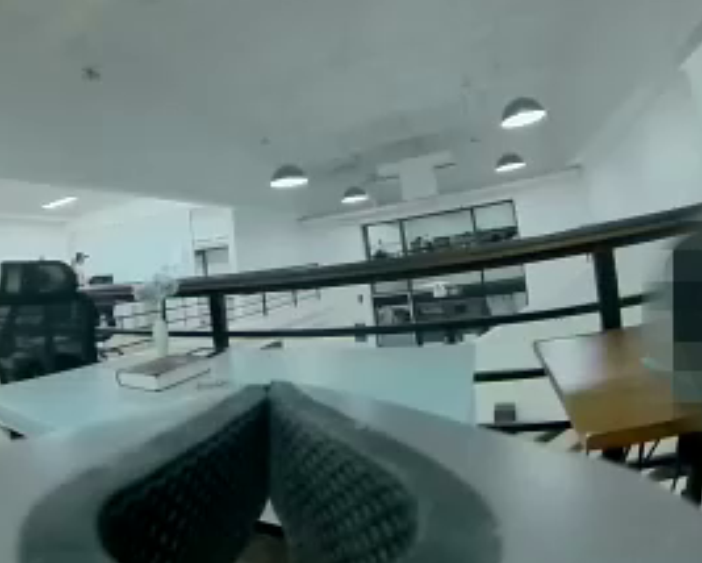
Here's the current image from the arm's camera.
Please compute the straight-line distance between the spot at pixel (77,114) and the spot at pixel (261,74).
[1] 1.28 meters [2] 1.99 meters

[2] 1.99 meters

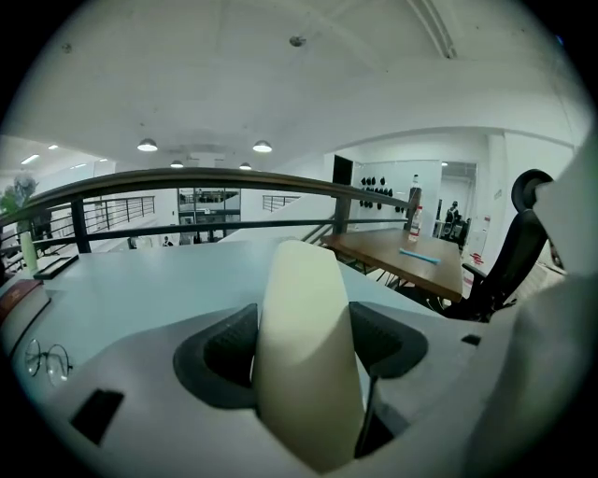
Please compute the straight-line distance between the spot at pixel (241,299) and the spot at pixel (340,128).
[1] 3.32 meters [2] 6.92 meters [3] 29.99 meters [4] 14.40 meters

[1] 3.32 meters

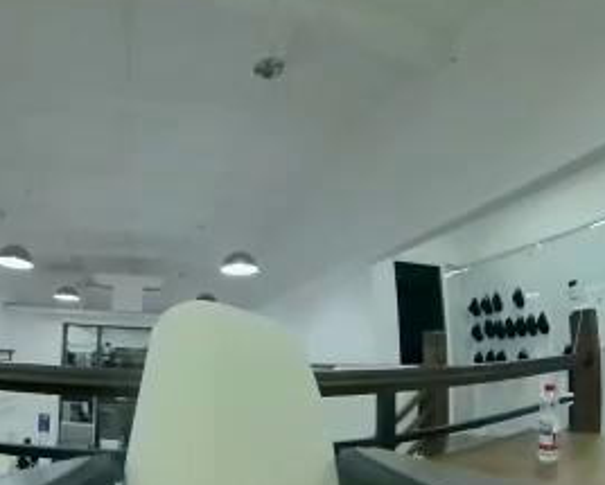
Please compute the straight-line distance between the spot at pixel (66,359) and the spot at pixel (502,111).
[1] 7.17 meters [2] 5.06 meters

[1] 7.17 meters

